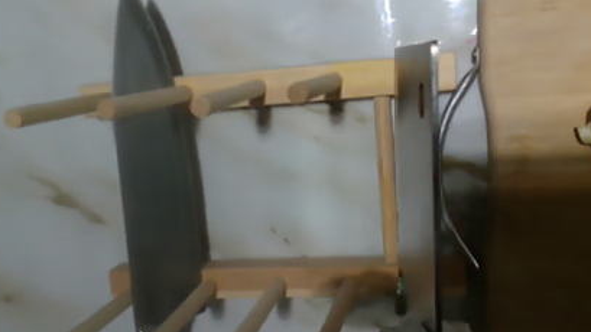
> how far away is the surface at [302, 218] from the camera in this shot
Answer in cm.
38.6
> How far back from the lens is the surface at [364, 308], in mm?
385
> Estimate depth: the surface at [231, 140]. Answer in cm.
38.7
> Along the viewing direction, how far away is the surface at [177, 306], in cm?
37.3
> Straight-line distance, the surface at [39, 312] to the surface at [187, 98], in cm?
18.7
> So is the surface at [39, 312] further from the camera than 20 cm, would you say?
yes
